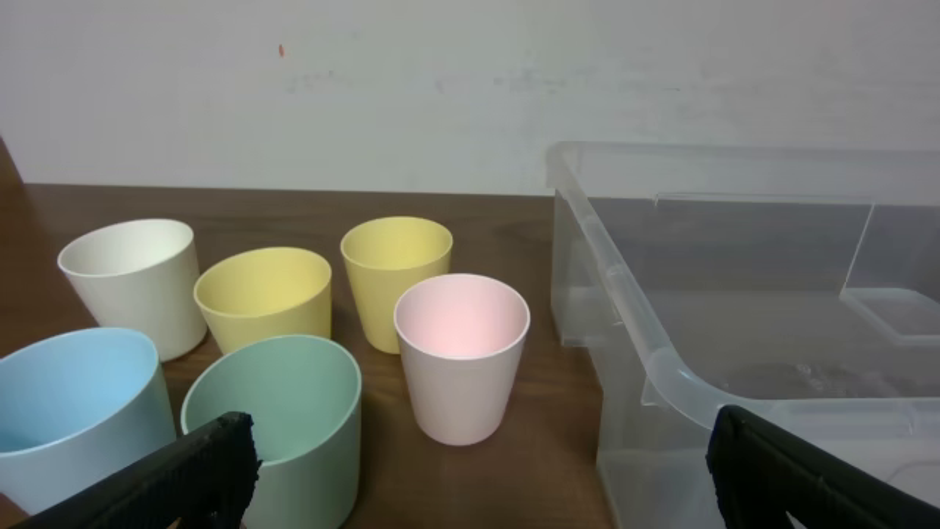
Prompt: If I nudge the mint cup seen at (288,381) closer to the pink cup seen at (461,313), which way does it travel in the photo, right or left?
Response: Right.

Prompt: Suppose the robot picks up the mint cup seen at (288,381), then the pink cup seen at (461,313). Which way does its hand move between the picks, left or right?
Response: Right.

